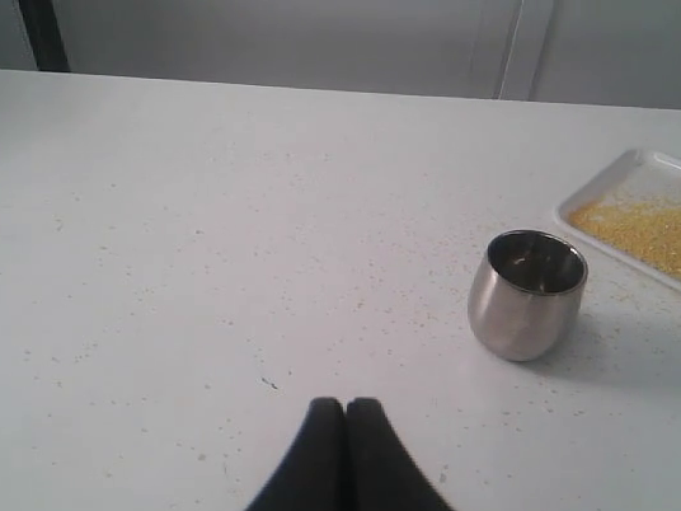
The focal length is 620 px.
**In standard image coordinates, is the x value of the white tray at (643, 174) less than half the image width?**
no

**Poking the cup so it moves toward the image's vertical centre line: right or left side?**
right

